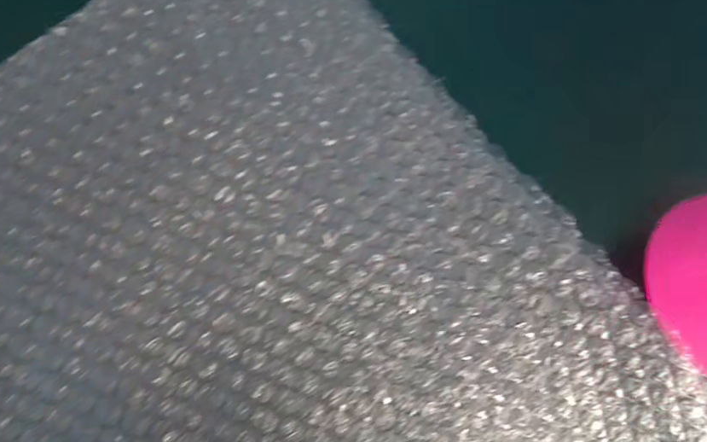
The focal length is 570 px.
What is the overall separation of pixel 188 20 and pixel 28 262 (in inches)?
4.30

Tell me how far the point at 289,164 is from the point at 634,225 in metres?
0.145

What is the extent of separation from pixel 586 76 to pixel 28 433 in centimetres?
25.8

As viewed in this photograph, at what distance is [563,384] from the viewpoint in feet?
0.710

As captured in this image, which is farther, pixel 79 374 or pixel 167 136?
pixel 167 136

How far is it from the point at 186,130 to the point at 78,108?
0.136 ft

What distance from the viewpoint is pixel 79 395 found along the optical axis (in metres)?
0.199

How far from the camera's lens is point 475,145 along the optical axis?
0.244 meters

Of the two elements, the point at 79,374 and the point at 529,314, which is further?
the point at 529,314

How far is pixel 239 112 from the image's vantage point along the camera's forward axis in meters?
0.237

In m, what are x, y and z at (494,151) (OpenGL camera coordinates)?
(0.059, 0.025, -0.244)

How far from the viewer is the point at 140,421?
198 mm

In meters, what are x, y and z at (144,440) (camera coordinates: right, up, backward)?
(-0.074, -0.074, -0.196)

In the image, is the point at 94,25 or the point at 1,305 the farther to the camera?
the point at 94,25

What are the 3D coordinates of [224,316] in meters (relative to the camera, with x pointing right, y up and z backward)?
(-0.048, -0.034, -0.212)

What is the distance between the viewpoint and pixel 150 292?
21.2 cm

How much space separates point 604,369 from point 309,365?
4.60 inches

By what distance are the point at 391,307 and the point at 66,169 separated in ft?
0.434

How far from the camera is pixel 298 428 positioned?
20.3 centimetres

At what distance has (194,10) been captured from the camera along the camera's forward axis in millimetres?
250

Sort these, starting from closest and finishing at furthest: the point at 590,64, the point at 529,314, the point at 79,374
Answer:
the point at 79,374, the point at 529,314, the point at 590,64

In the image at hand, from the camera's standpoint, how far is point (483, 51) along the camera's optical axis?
25.8 centimetres

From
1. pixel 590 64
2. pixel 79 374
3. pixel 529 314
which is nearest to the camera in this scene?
pixel 79 374
